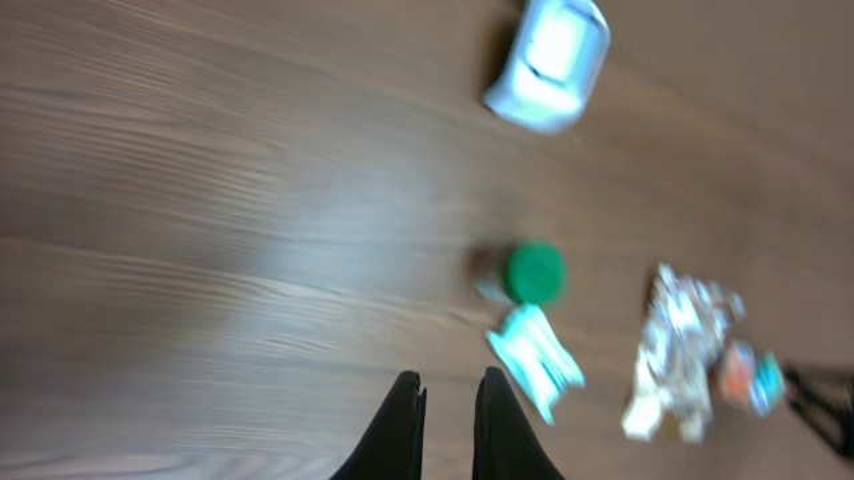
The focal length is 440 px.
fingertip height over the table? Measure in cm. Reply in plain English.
The fingertips are 34.3 cm off the table.
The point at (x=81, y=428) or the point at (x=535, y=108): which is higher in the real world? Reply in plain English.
Of the point at (x=81, y=428) and the point at (x=535, y=108), the point at (x=535, y=108) is higher.
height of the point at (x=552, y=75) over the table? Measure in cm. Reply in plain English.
Measured up from the table, the point at (x=552, y=75) is at 6.8 cm.
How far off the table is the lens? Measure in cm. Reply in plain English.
The camera is 43.1 cm above the table.
